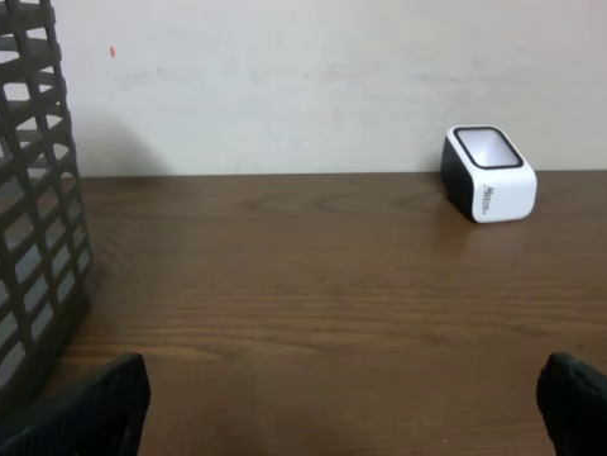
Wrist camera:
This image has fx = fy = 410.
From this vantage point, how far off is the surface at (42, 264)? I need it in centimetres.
Roughly 28.0 cm.
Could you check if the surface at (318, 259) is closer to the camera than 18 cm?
Nope.
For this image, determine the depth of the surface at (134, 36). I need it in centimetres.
That's 51.2 cm.
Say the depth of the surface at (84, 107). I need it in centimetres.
It's 55.2 cm away.
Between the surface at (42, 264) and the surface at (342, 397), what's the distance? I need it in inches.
The distance is about 8.5 in.
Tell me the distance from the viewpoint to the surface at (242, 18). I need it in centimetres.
That's 50.6 cm.
